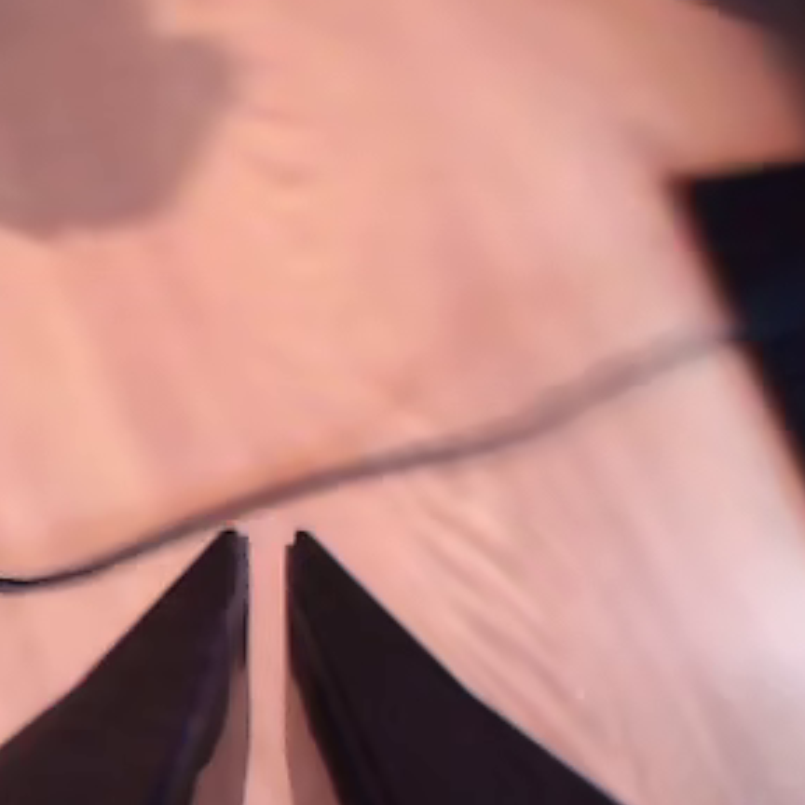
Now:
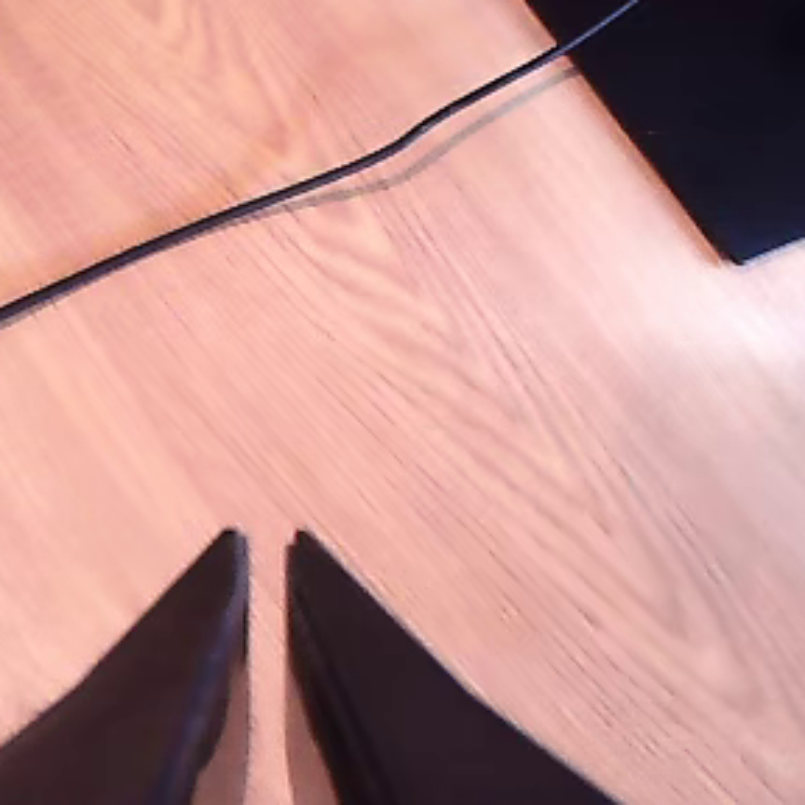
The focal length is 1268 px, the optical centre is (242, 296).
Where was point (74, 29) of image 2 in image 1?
[226, 257]
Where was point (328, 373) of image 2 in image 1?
hidden
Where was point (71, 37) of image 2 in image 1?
[222, 266]
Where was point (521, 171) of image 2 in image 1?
[655, 456]
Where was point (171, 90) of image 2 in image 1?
[311, 332]
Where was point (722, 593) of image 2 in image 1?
out of view
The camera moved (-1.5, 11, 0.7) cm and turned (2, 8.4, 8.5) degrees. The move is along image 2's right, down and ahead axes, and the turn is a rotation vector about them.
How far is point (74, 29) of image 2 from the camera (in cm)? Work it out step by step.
Same point in image 1: (226, 257)
Lens distortion: small
Without the rotation = (226, 257) rotated by (-2, -8.4, -8.5) degrees = (37, 318)
Shift in y = 318 - 29 = 289 px
Pixels from centre = 318 - 296 = 22 px
Depth = (focal length * move down - pixels from centre * move ahead) / shift = (1268 * 11 - 22 * 0.7) / 289 = (13948 - 15.4) / 289 = 13932.6 / 289 = 48.2 cm
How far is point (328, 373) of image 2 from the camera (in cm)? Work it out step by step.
Same point in image 1: hidden, so can't triangulate
Depth by eye ≈ 42.9 cm
